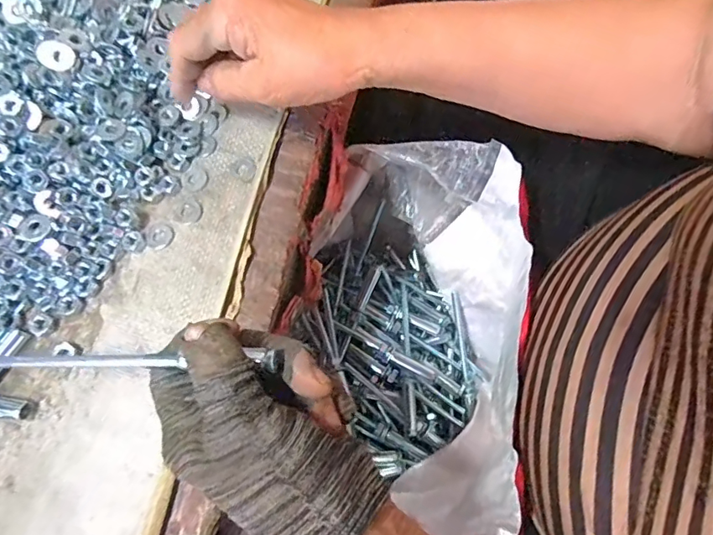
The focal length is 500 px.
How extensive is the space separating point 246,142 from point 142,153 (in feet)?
0.23

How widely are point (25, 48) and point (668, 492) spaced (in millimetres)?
454

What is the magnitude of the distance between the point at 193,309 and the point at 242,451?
5.53 inches

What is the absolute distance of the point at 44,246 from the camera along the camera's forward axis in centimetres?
32.0

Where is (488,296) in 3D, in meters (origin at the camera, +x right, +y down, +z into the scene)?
(0.127, 0.028, 0.476)

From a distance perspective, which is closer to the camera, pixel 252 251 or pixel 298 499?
pixel 298 499

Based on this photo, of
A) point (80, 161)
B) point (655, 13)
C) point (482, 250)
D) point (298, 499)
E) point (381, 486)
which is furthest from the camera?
point (482, 250)

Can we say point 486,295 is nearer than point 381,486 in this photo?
No

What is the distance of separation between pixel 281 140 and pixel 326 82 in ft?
0.25

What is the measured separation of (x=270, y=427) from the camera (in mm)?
213

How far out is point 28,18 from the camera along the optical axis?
0.36 metres

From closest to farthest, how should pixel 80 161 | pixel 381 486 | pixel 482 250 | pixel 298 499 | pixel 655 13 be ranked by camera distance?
1. pixel 298 499
2. pixel 381 486
3. pixel 655 13
4. pixel 80 161
5. pixel 482 250

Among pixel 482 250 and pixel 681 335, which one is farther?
pixel 482 250

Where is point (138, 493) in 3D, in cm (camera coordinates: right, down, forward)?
(-12.5, 13.0, 28.7)

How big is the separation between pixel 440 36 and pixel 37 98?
10.48 inches

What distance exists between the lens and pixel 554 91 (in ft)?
1.00

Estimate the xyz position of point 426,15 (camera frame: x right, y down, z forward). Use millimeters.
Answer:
(41, -149, 294)

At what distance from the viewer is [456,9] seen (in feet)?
0.98

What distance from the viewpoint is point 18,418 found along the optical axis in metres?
0.30

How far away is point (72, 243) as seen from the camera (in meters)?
0.33

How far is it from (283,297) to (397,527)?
15.6cm

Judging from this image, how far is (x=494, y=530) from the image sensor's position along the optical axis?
12.68 inches

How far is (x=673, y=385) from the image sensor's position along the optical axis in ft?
0.71
